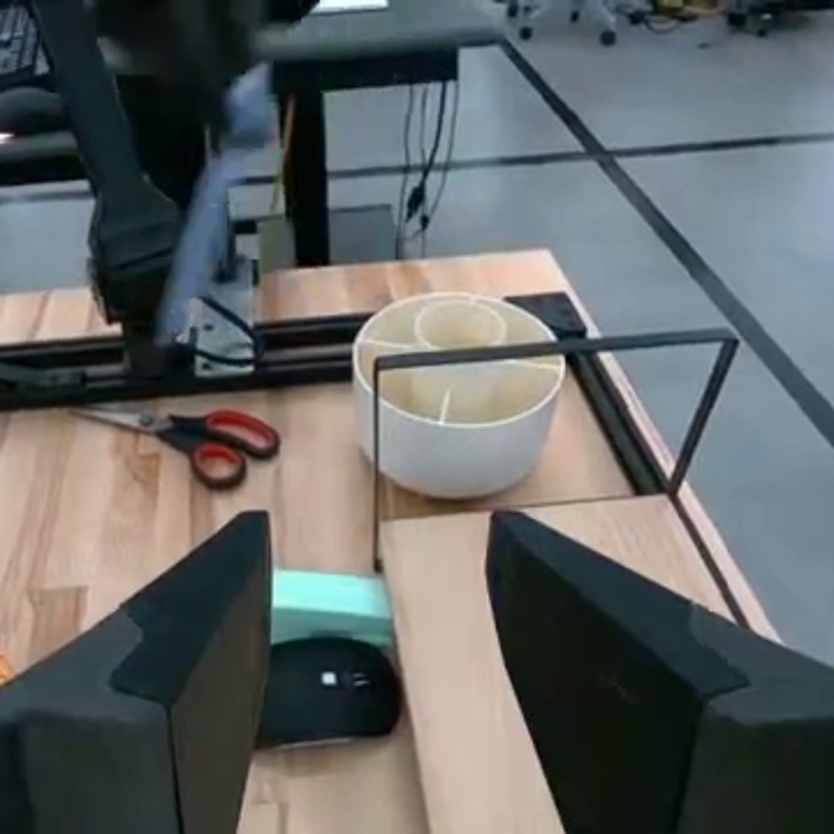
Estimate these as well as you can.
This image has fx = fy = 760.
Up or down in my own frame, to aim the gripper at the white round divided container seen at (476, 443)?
To aim directly at the white round divided container seen at (476, 443), the end effector must shift, in its own frame, down.

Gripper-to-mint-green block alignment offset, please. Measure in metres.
You'd go 0.003 metres to the left and 0.208 metres down.

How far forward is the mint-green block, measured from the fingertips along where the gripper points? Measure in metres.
0.290 metres forward.

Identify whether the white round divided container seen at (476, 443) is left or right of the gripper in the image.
From what I can see, right.

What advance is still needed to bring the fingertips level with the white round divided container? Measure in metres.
Still 0.381 metres.

